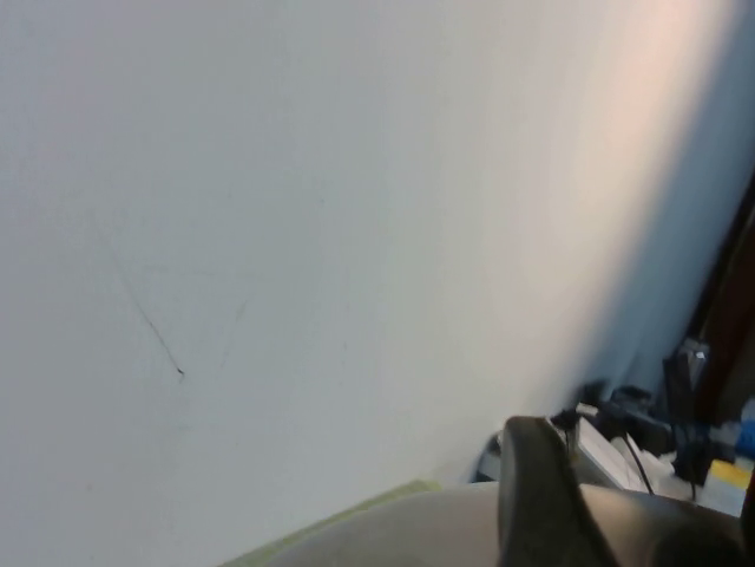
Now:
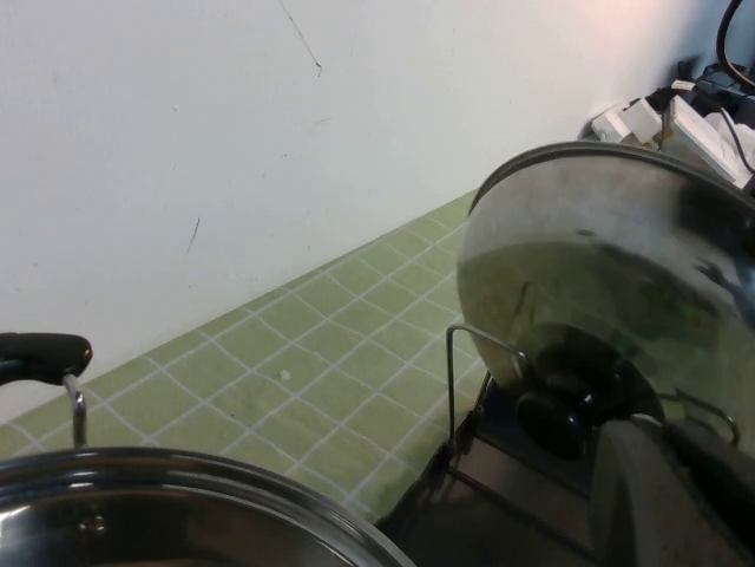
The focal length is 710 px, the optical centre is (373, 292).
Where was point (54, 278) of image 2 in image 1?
out of view
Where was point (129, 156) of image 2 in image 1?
out of view
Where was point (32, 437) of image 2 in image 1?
out of view
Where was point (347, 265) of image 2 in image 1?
out of view
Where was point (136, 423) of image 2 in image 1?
out of view
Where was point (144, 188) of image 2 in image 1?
out of view
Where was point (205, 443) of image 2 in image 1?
out of view
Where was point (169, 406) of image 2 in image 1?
out of view
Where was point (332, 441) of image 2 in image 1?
out of view
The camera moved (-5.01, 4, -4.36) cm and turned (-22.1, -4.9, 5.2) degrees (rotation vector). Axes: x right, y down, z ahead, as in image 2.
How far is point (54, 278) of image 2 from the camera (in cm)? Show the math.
Same point in image 1: out of view, so can't triangulate
Depth by eye ≈ 40.8 cm
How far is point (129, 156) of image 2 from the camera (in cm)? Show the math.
Same point in image 1: out of view, so can't triangulate
Depth by eye ≈ 41.3 cm
